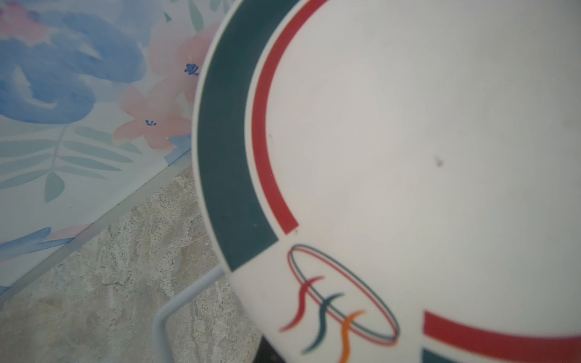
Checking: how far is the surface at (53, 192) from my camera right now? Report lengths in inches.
8.2 in
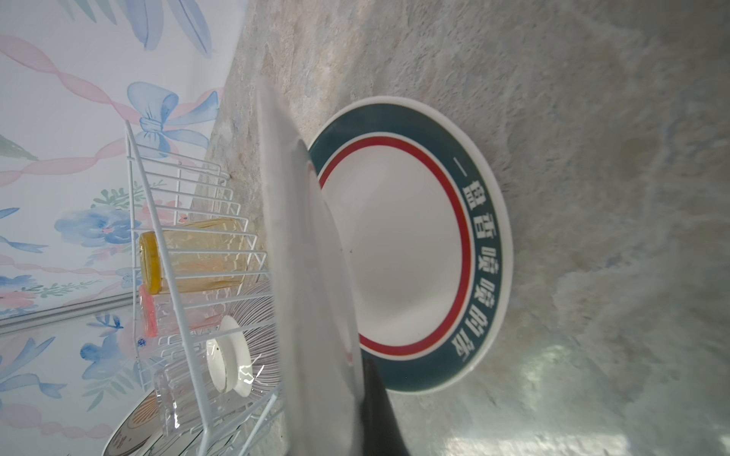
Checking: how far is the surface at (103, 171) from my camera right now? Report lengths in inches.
17.7 in
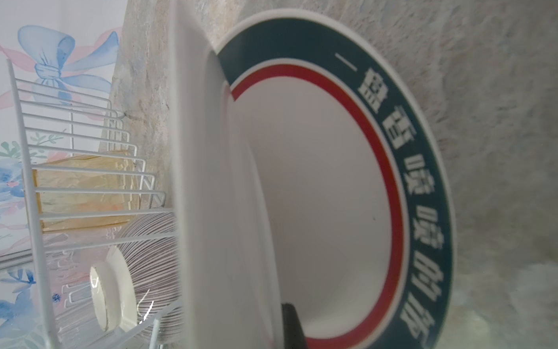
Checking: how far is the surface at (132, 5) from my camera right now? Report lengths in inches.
11.9 in
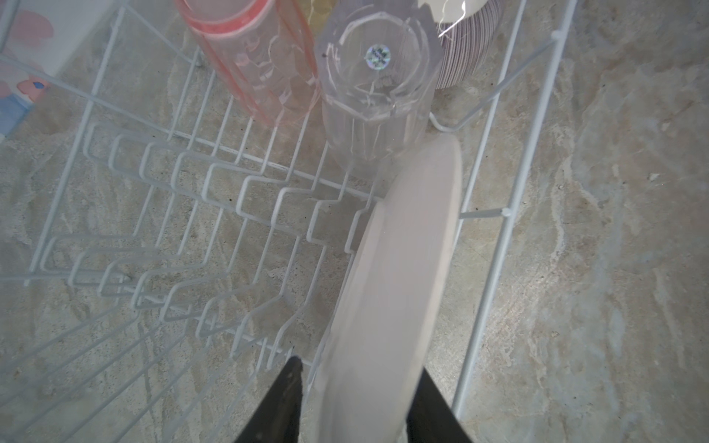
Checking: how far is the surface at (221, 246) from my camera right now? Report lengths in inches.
10.0 in
